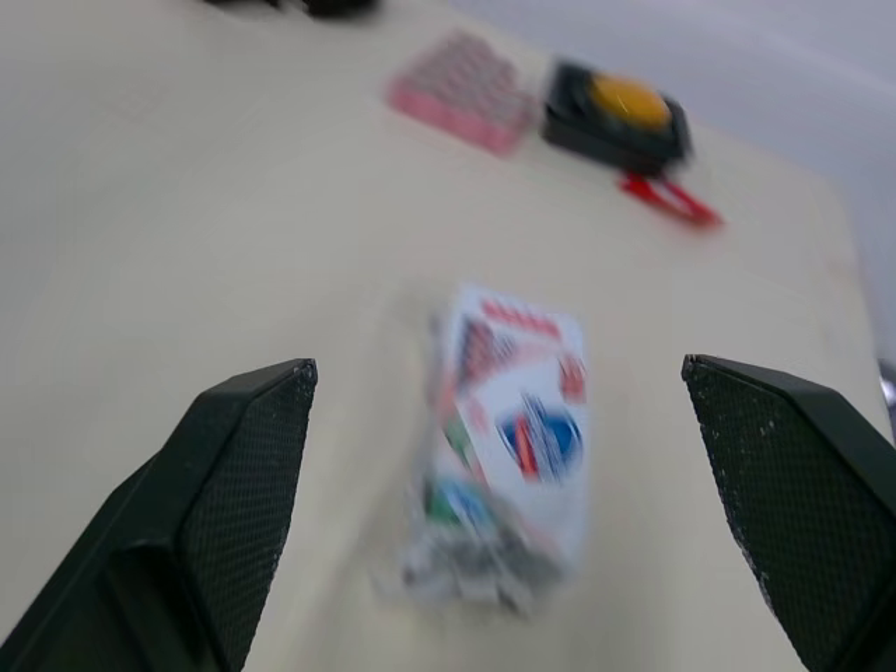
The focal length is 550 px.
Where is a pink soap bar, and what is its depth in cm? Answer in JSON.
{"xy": [458, 90], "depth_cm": 36.3}
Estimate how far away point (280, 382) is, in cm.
8.5
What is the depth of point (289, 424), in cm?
8.8
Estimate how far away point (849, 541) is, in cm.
6.1
